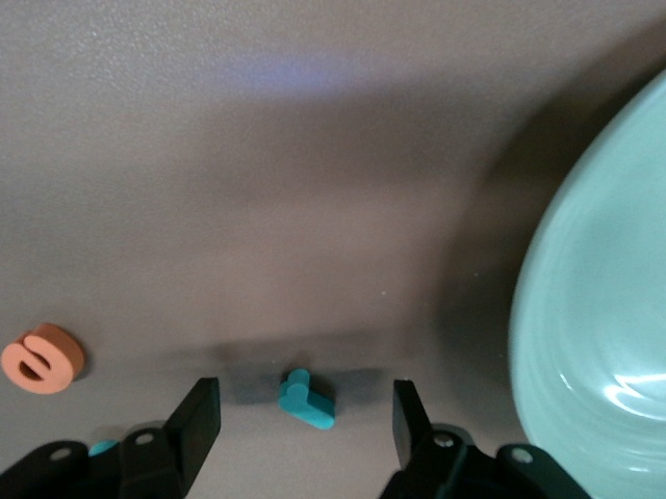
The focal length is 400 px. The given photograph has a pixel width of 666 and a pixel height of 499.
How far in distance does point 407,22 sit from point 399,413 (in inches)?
4.83

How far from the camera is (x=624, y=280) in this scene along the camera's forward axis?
5.59 inches

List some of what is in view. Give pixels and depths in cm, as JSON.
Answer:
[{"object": "green plate", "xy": [603, 344], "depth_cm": 15.1}]

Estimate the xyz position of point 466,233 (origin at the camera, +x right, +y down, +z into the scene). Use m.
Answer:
(0.045, -0.006, 0.139)

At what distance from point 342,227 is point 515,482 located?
0.087 m

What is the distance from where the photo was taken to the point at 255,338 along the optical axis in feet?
0.506

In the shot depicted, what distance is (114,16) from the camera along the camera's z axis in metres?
0.113

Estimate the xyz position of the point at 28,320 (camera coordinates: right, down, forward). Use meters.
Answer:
(-0.115, 0.026, 0.150)

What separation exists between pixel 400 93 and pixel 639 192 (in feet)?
0.278

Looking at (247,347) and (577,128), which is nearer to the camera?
(577,128)

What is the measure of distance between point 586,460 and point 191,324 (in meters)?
0.162

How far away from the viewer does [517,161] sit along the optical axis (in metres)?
0.129

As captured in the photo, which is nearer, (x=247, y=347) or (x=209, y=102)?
(x=209, y=102)

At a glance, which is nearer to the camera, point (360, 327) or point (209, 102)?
point (209, 102)

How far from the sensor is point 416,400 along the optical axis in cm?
13.4

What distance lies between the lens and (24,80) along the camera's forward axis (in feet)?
0.391

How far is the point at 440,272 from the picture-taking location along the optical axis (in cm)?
14.4

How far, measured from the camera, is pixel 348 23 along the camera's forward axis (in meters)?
0.115
